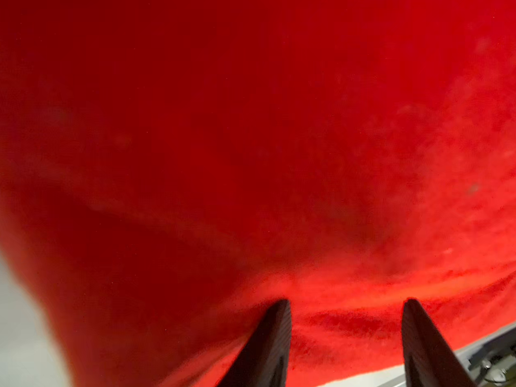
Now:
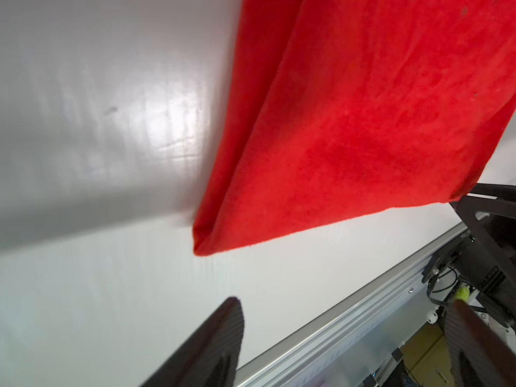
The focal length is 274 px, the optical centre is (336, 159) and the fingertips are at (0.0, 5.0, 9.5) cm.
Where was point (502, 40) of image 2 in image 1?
out of view
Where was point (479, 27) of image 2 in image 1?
[509, 197]
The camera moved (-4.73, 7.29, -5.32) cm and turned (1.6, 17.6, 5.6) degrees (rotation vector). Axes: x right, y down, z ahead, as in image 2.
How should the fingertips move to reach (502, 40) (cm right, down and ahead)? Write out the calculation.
In image 1: out of view, so can't triangulate
Estimated depth ~ 15.5 cm
Right of the camera ~ 9.4 cm
Down from the camera ~ -6.4 cm
Offset = (right, down, depth) - fingertips = (9.4, -6.4, 15.5) - (0.0, 5.0, 9.5) = (9.4, -11.4, 6.0) cm
Between the fingers? no
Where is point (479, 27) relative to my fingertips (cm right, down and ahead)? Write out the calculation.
In image 1: (509, 197)
Lens distortion: small
With the camera's turn undone = (509, 197) rotated by (-1.6, -17.6, -5.6) degrees = (411, 188)
Disparity in y = 188 - 27 = 161 px
Pixels from centre = 188 - 159 = 29 px
Depth = (focal length * move down - pixels from centre * move ahead) / disparity = (274 * 7.29 - 29 * (-5.32)) / 161 = (1997.46 - (-154.28)) / 161 = 2151.74 / 161 = 13.4 cm
Right of the camera ~ 7.0 cm
Down from the camera ~ -6.1 cm
Offset = (right, down, depth) - fingertips = (7.0, -6.1, 13.4) - (0.0, 5.0, 9.5) = (7.0, -11.1, 3.9) cm
Between the fingers? no
